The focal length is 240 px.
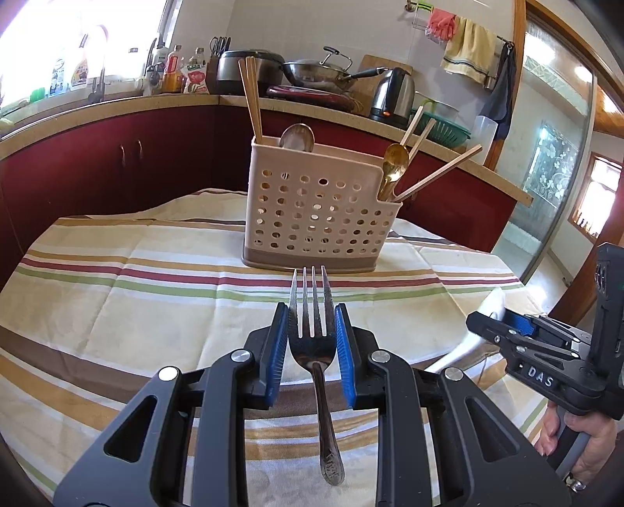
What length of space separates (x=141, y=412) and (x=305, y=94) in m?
0.906

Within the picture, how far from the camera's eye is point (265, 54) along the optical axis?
736mm

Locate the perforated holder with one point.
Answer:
[312, 218]

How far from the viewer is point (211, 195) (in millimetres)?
453

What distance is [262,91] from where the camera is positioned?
2.715 ft

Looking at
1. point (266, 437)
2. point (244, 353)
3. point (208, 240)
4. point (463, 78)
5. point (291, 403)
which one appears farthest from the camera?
point (463, 78)

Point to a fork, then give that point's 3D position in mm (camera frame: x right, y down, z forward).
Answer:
(313, 343), at (1, 44, 108)

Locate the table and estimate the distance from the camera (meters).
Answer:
[116,296], 0.191 meters

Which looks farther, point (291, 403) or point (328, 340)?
point (291, 403)

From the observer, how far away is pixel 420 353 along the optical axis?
0.732 feet

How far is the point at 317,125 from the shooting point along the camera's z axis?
0.658 m

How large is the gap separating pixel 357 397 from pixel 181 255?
10.79 inches

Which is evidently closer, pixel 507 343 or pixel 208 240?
pixel 507 343

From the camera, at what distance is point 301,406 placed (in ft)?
0.527

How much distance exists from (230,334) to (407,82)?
34.53 inches

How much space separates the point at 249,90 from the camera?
0.208 meters

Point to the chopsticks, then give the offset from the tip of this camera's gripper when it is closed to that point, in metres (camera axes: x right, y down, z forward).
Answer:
(251, 105), offset (-0.065, -0.190, 0.086)

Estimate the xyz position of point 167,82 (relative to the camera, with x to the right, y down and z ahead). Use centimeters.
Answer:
(-68.0, -79.4, 76.1)

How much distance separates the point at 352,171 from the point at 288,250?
11.5 centimetres

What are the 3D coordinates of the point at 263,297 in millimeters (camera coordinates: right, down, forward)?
(-51, 49, 248)

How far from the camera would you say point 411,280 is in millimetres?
327
